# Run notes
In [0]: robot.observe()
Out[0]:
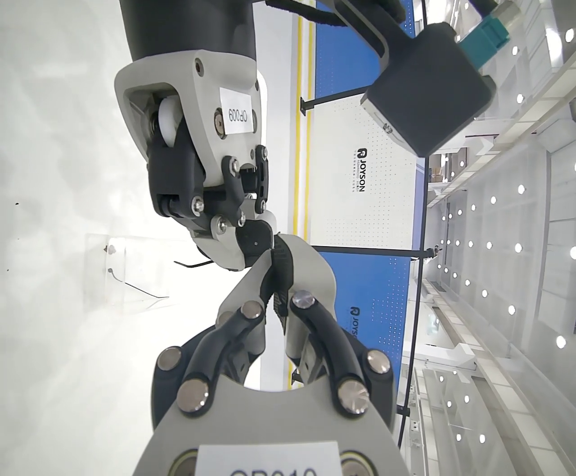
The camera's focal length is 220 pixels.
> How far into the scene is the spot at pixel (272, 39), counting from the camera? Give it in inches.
63.1 inches
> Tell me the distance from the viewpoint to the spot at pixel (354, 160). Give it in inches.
71.9 inches
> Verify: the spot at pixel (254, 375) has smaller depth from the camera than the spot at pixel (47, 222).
no
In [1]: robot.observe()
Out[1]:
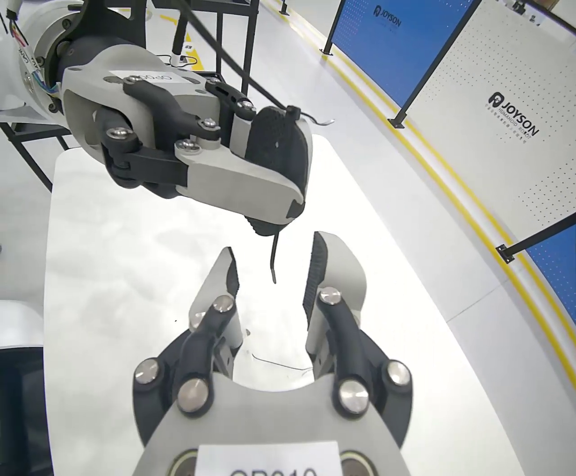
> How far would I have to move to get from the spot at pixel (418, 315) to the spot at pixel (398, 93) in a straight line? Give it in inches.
82.5 inches
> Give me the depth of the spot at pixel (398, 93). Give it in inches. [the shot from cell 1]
68.4 inches
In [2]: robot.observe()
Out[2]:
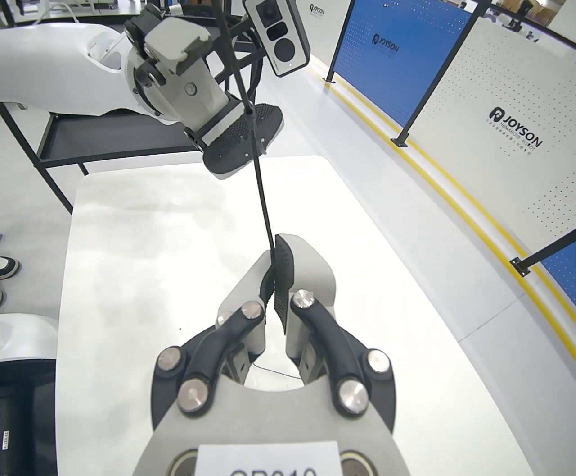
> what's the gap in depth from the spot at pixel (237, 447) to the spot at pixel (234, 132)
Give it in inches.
4.7 inches
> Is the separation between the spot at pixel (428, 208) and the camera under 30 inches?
no
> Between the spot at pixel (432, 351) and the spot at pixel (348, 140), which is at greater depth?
the spot at pixel (348, 140)
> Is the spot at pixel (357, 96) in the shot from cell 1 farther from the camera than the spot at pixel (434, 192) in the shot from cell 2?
yes
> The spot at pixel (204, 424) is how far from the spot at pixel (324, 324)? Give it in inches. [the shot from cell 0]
1.8 inches
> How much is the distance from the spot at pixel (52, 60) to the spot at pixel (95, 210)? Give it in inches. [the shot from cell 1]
11.3 inches
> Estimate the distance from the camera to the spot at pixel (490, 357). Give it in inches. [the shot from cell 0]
175.2 inches
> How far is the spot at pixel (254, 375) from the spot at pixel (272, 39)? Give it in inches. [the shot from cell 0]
85.9 inches
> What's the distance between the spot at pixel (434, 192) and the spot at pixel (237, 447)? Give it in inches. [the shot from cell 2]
84.0 inches
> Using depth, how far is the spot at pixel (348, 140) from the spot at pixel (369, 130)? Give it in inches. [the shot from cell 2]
15.6 inches
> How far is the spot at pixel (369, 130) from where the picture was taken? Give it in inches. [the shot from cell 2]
81.2 inches
